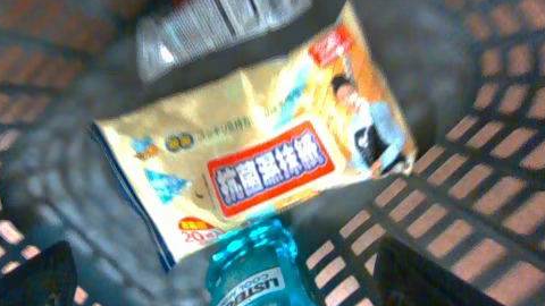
Prompt: In the wrist camera image, what side-to-side and up-down translation aligns the tool tip with the mouthwash bottle at <261, 303> (inches)? Tell me briefly.
Response: Adjust 0.9 inches right and 5.1 inches down.

Prompt: what is distance of the mouthwash bottle at <261, 303> to the camera
Use inches. Tell me briefly.
Response: I'd say 9.2 inches.

